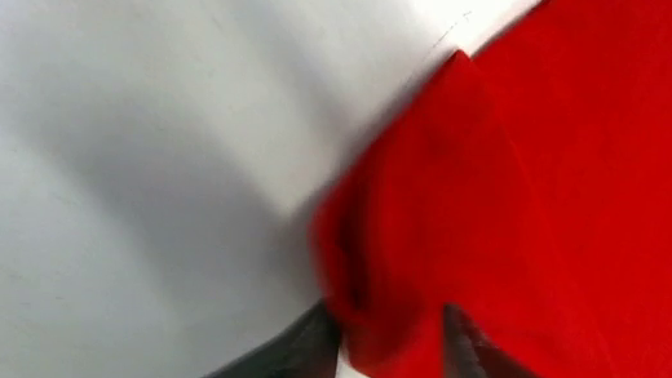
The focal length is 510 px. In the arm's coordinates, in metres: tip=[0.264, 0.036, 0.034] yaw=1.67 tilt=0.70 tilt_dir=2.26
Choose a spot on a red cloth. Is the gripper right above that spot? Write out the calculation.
Red cloth: pixel (602, 183)
Where the gripper would land: (354, 278)
Error right in the image ≈ 0.124 m
Error up in the image ≈ 0.006 m
Image right, in the arm's axes = (cos(yaw), sin(yaw)) = (cos(1.67), sin(1.67)) = (-0.099, 0.995)
Image up, in the arm's axes = (-sin(yaw), cos(yaw)) = (-0.995, -0.099)
Move = error right * image right + error up * image up = 0.124 * (-0.099, 0.995) + 0.006 * (-0.995, -0.099) = (-0.018, 0.123) m
Goal = tip + move = (0.264, 0.036) + (-0.018, 0.123) = (0.246, 0.159) m
Distance to move = sqrt((-0.018)^2 + 0.123^2) = 0.124 m
Lined up (within 0.02 m)? 0.124 >= 0.02, so no
